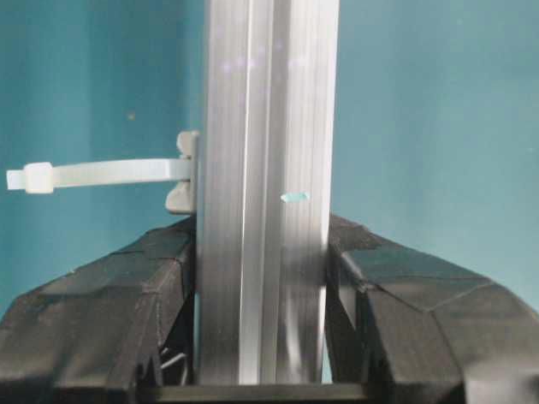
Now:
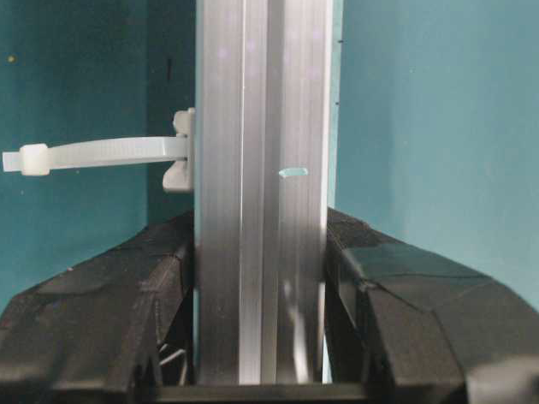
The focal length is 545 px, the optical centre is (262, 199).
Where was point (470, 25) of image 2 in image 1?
[389, 94]
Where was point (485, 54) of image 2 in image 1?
[398, 109]
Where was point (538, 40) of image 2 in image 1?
[426, 102]
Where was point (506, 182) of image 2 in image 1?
[412, 178]
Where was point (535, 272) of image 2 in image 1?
[430, 227]
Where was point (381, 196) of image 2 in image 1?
[344, 185]
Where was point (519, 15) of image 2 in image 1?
[416, 89]
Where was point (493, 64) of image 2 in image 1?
[402, 114]
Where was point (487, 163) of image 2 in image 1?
[401, 167]
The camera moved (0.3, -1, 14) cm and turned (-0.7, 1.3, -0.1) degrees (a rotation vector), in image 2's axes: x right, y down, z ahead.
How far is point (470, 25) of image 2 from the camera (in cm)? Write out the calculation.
Same point in image 1: (389, 94)
Lens distortion: small
Corrected for the turn = (389, 94) rotated by (0.7, -1.3, 0.1) degrees = (377, 88)
Shift in x = 377 − 470 = -93 px
Pixels from centre = 377 − 262 = 115 px
Depth = (focal length × move right − pixels from centre × move ahead) / shift = (545 × 0.3 − 115 × 14) / (-93) = (163.5 − 1610) / (-93) = -1446.5 / (-93) = 15.6 cm
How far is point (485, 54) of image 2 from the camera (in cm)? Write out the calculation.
Same point in image 1: (398, 109)
Lens distortion: small
Corrected for the turn = (398, 109) rotated by (0.7, -1.3, 0.1) degrees = (385, 103)
Shift in x = 385 − 485 = -100 px
Pixels from centre = 385 − 262 = 123 px
Depth = (focal length × move right − pixels from centre × move ahead) / shift = (545 × 0.3 − 123 × 14) / (-100) = (163.5 − 1722) / (-100) = -1558.5 / (-100) = 15.6 cm
